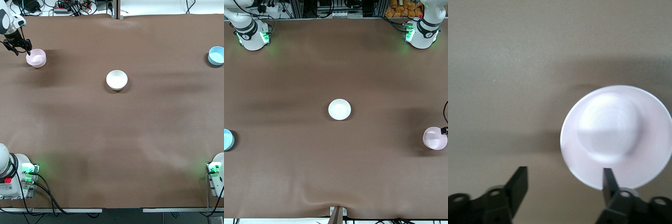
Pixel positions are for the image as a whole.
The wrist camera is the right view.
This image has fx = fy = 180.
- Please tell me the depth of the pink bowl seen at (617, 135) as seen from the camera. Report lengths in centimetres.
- roughly 21.8 centimetres
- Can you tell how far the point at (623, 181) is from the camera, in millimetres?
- roughly 207 millimetres
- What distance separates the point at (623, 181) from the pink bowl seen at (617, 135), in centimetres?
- roughly 5.5 centimetres
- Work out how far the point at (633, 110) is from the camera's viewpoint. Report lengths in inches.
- roughly 8.0 inches
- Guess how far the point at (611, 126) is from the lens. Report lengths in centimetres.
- roughly 21.6 centimetres
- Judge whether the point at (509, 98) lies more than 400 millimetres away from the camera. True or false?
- false
